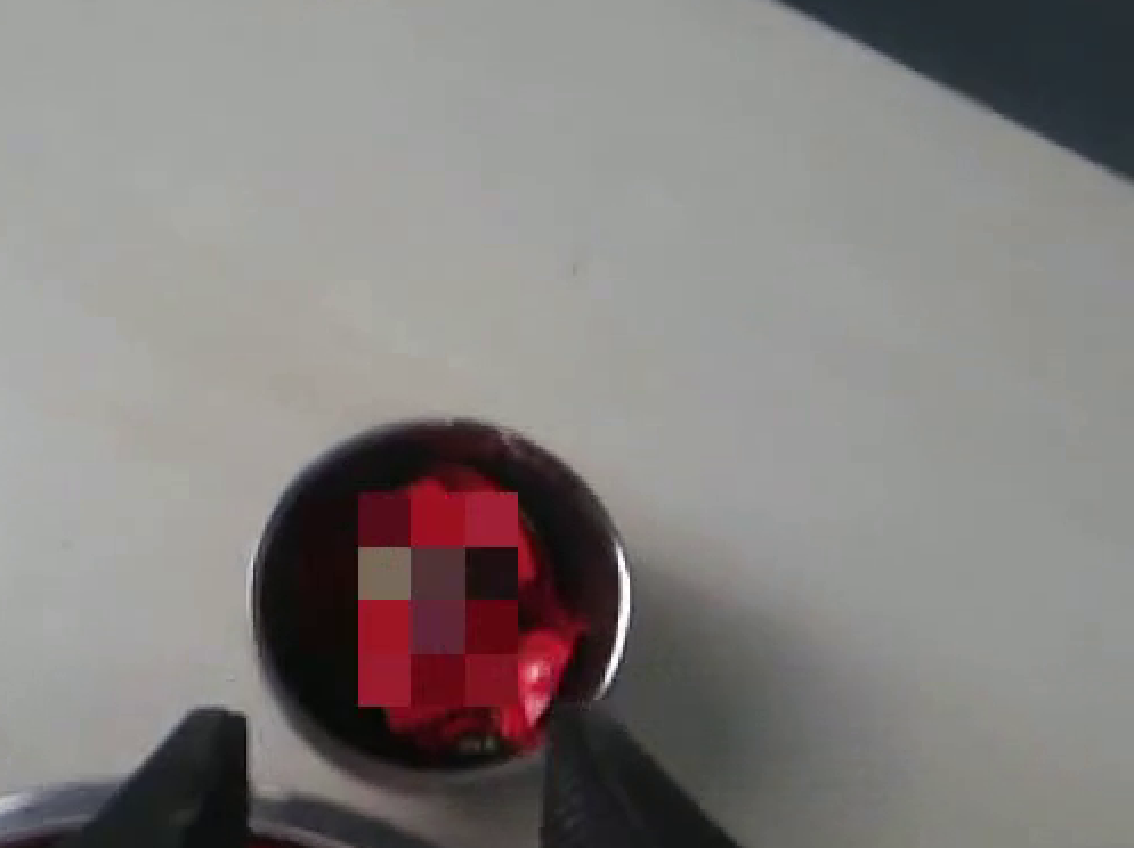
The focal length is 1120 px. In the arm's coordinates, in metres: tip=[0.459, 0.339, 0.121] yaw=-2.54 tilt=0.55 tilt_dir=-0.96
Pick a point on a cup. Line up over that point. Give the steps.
Cup: at (279, 653)
Going straight down, the gripper lands at: (394, 755)
Gap right in the image ≈ -0.020 m
Gap up in the image ≈ 0.016 m
Image right, in the arm's axes = (cos(yaw), sin(yaw)) = (cos(-2.54), sin(-2.54)) = (-0.824, -0.566)
Image up, in the arm's axes = (-sin(yaw), cos(yaw)) = (0.566, -0.824)
Move = gap right × image right + gap up × image up = -0.020 × (-0.824, -0.566) + 0.016 × (0.566, -0.824) = (0.026, -0.002) m
Goal = tip + move = (0.459, 0.339) + (0.026, -0.002) = (0.485, 0.337) m
Distance to move = √(0.026² + (-0.002)²) = 0.026 m
Lined up already (within 0.02 m)? 0.026 ≥ 0.02, so no
